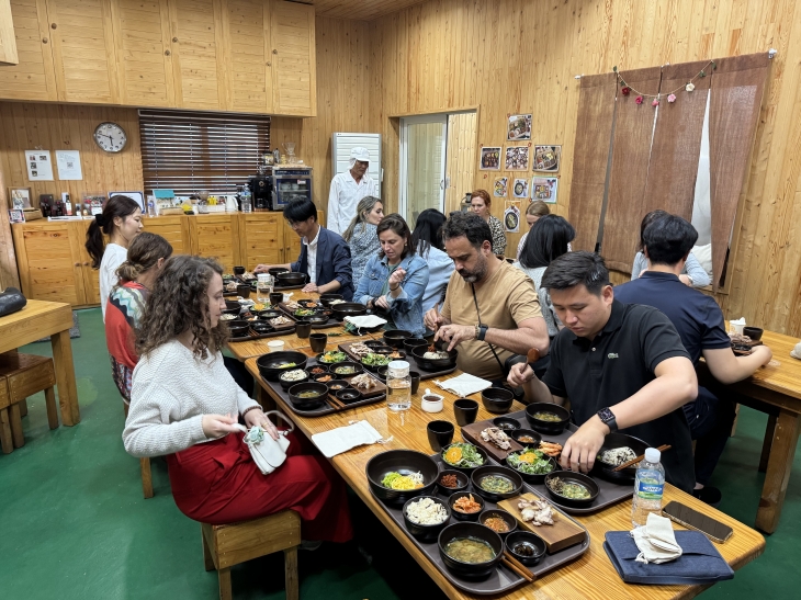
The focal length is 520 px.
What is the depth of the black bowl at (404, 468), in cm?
163.5
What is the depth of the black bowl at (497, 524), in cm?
137.1
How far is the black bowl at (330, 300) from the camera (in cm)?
358.4
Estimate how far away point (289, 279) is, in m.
4.14
